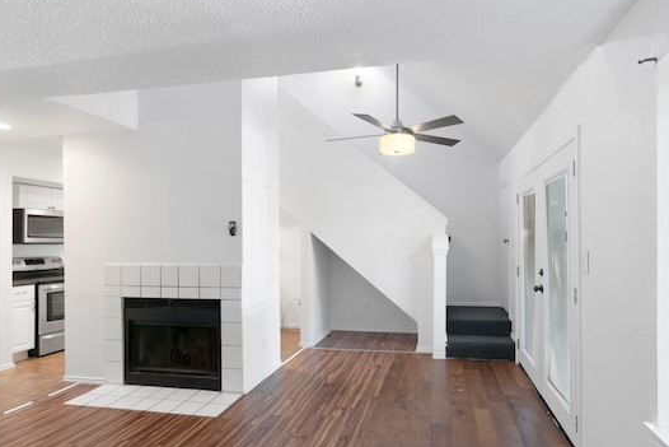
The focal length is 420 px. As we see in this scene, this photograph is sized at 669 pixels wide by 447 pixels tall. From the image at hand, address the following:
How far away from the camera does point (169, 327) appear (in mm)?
4057

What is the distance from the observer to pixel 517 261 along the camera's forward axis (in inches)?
185

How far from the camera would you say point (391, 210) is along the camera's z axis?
5399 millimetres

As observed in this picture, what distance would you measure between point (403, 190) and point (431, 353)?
80.2 inches

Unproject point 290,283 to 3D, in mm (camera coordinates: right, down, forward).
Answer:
(-682, 947, 6666)

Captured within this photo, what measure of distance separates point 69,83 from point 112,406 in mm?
2532

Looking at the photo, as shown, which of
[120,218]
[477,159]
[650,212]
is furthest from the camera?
[477,159]

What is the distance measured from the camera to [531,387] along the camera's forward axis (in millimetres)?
3764

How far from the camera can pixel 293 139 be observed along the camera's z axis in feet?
18.9

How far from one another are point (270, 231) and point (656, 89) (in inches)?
139

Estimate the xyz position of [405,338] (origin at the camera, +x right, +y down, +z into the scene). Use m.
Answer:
(1.00, 1.62, 5.88)

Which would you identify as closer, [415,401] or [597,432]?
[597,432]

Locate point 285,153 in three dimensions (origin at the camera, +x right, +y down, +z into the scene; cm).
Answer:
(-65, -94, 578)

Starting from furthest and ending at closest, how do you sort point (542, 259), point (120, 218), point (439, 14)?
point (120, 218) > point (542, 259) > point (439, 14)

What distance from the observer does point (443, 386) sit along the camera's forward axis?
386 centimetres

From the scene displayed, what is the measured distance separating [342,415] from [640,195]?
2560mm

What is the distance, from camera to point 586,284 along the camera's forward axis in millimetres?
2286

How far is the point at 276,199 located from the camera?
4636 millimetres

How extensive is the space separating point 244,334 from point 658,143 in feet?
10.9

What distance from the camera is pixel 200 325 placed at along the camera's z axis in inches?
154

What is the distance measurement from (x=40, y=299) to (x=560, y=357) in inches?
222

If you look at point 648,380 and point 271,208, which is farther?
point 271,208

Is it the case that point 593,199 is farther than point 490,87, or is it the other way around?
point 490,87
